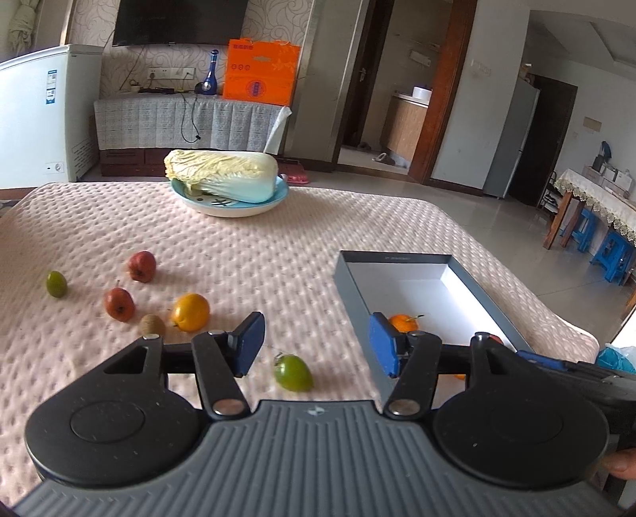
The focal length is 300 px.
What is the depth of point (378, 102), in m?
3.299
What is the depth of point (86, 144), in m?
1.371
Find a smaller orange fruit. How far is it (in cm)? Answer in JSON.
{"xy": [190, 311], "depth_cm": 24.2}
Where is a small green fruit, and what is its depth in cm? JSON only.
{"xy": [292, 374], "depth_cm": 21.5}
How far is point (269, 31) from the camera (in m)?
1.640
